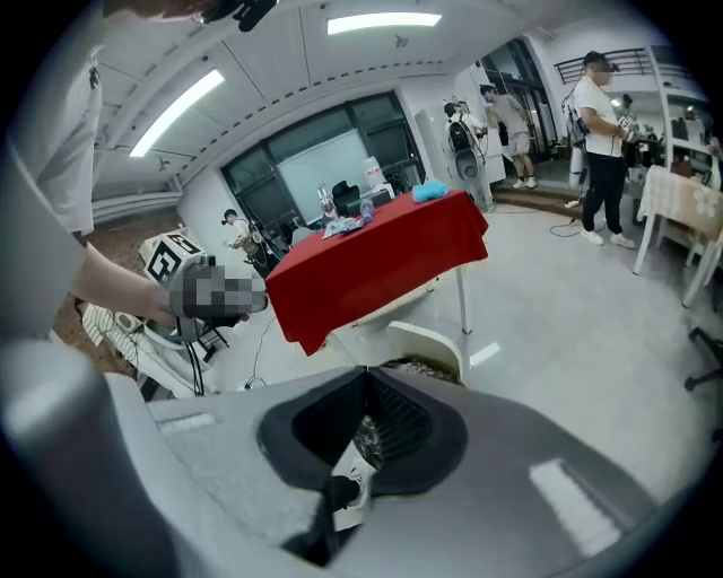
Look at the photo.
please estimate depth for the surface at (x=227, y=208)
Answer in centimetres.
241.0
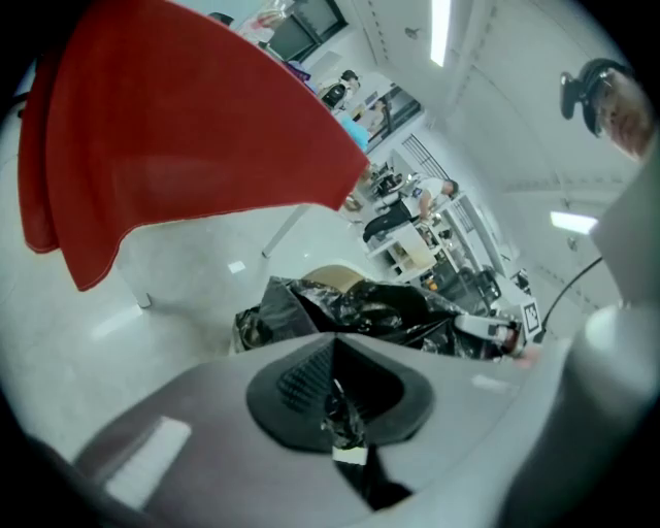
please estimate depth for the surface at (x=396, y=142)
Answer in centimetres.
642.7
